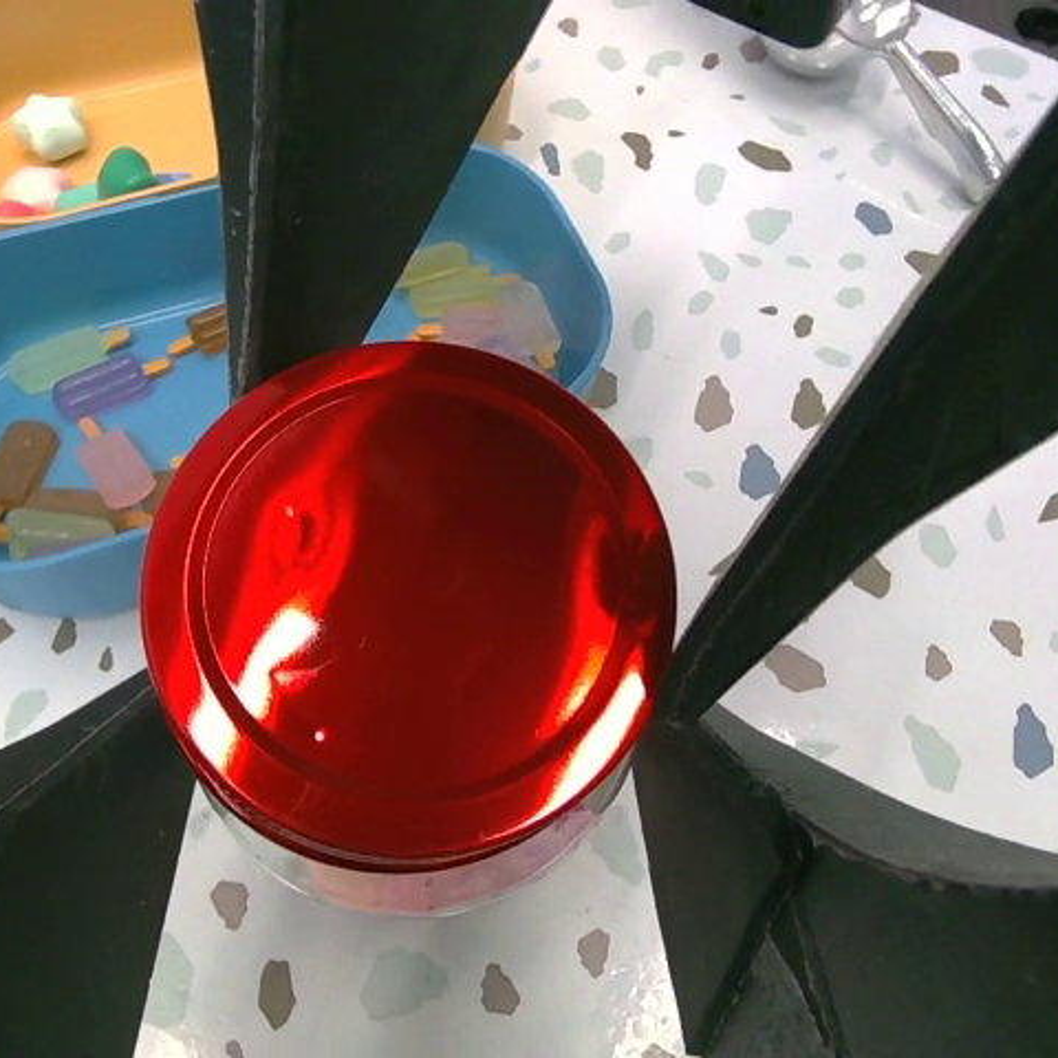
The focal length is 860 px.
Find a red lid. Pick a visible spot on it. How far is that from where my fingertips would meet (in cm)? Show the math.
Where the fingertips would meet: at (414, 678), depth ~ 14.8 cm
Red lid: at (404, 607), depth ~ 9.8 cm
Forward = object depth - fingertip depth = 9.8 - 14.8 = -5.0 cm
Right of the fingertips ~ 0.2 cm
Down from the fingertips ~ -1.6 cm
Distance = sqrt(forward**2 + right**2 + down**2) = sqrt((-5.0)**2 + 0.2**2 + (-1.6)**2) = 5.3 cm
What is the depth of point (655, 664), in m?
0.098
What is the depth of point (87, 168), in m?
0.290
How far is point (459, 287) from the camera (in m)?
0.274
